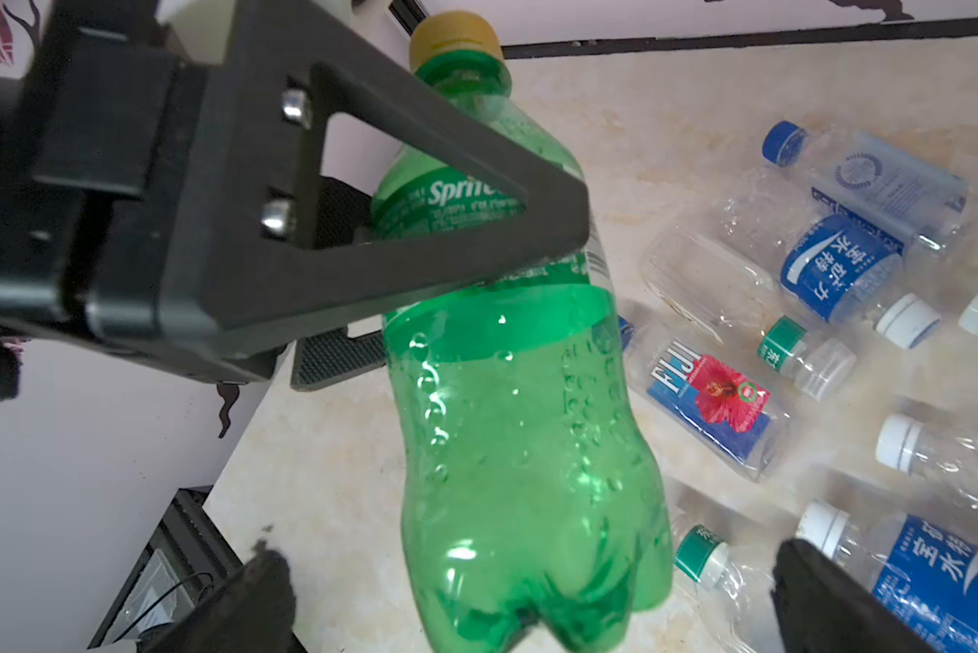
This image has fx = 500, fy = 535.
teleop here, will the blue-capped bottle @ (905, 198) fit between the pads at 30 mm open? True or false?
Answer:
False.
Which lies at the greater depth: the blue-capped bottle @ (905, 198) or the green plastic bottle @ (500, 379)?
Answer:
blue-capped bottle
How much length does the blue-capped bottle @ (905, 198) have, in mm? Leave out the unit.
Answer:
154
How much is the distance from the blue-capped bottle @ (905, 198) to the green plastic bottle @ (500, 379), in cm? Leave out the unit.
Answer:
35.5
